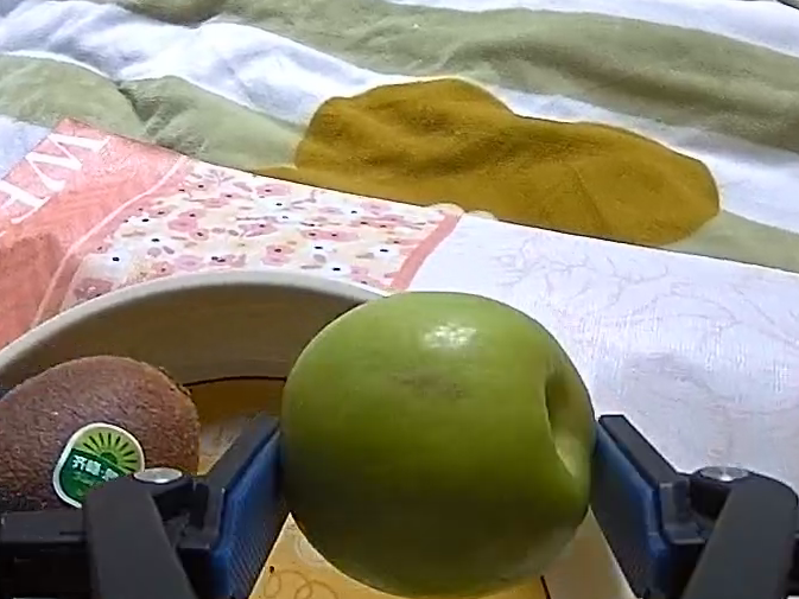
(1) In photo terms, if a rope tied to the kiwi at (20, 450) is pulled leftwards, does the kiwi at (20, 450) move away from the centre or toward the centre?
Solution: Away from the centre
(2) If something is placed just right of the green apple at (436, 424) in the picture, is it on the side of the green apple at (436, 424) that faces the kiwi at (20, 450)?
Solution: No
(3) A puck slides from the bowl at (232, 332) horizontally toward the right border of the image. Will it go over the image's central vertical line?
Solution: Yes
